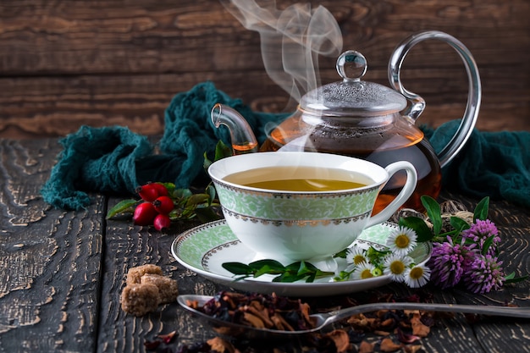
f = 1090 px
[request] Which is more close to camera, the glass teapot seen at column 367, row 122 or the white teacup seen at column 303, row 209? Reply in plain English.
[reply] Between the glass teapot seen at column 367, row 122 and the white teacup seen at column 303, row 209, the one that comes first in depth is the white teacup.
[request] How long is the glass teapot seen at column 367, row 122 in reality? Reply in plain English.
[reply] The length of the glass teapot seen at column 367, row 122 is about 7.5 in.
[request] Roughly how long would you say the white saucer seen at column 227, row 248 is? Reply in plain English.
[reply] The physical length of the white saucer seen at column 227, row 248 comes to roughly 6.4 in.
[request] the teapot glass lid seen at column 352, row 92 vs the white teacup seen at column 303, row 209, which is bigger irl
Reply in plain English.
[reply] In reality, between the teapot glass lid seen at column 352, row 92 and the white teacup seen at column 303, row 209, the bigger object is the white teacup.
